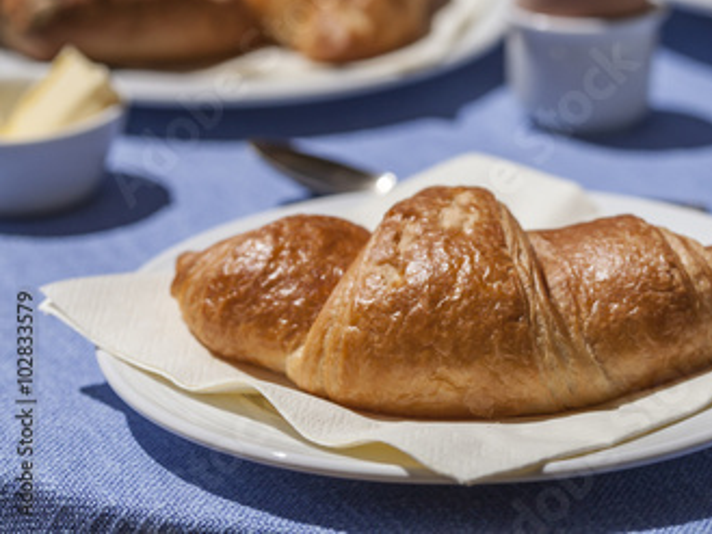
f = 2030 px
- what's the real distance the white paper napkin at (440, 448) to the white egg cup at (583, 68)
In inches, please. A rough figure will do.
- 10 in.
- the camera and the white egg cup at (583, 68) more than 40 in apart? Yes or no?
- No.
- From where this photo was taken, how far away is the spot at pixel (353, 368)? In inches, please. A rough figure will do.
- 17 in.
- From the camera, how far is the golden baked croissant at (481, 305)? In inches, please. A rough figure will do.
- 18 in.
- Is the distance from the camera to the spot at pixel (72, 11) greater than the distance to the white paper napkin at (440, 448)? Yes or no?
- Yes.
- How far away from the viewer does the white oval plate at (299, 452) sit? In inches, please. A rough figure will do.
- 17 in.
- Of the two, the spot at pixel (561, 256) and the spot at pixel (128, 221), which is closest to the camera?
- The spot at pixel (561, 256).
